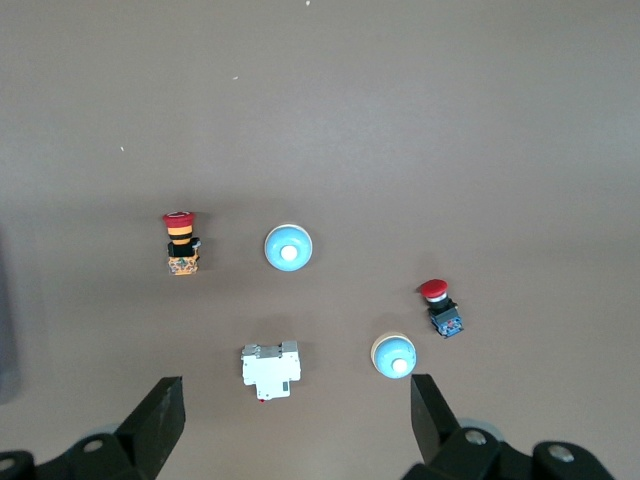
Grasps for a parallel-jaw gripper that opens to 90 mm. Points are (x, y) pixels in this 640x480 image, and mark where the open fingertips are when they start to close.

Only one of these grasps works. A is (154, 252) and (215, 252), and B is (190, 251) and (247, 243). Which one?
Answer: A

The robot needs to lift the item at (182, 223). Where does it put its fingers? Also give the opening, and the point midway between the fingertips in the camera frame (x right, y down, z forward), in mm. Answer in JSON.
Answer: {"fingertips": [[162, 243], [208, 239]], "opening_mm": 60, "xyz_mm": [-178, 0, 506]}

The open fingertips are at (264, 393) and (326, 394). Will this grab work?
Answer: No

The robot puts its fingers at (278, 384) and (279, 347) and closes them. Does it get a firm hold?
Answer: No

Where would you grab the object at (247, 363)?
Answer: [[240, 368], [303, 369]]

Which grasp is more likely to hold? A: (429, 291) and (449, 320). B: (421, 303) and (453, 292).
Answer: B

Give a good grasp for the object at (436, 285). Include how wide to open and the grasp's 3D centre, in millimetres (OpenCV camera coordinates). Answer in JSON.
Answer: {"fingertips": [[421, 314], [457, 298]], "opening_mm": 58, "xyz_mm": [171, 94, 562]}

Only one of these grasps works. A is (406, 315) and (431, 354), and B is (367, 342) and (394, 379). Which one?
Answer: B

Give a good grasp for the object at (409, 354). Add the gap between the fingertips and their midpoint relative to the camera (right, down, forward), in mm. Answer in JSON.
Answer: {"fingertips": [[368, 367], [416, 338]], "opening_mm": 83, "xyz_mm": [103, 163, 566]}

